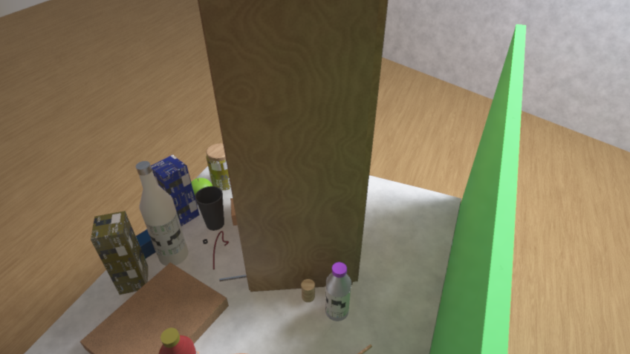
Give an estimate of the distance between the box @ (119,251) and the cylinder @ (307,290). 426 millimetres
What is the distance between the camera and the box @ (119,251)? 903 millimetres
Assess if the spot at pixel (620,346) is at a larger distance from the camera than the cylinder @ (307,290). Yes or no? yes
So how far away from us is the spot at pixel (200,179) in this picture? 1219 millimetres
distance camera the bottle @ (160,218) 948 millimetres
